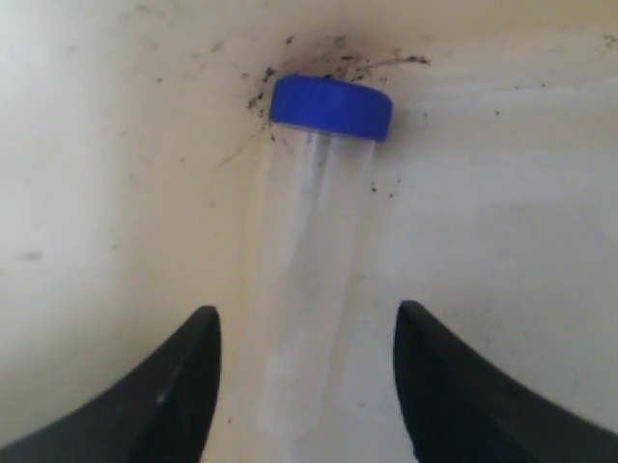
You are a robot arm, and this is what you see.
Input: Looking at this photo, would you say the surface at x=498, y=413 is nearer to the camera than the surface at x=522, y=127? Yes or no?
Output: Yes.
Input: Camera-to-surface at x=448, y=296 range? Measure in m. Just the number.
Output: 0.144
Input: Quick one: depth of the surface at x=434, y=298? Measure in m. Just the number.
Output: 0.145
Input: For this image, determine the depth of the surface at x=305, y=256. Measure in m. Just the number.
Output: 0.155
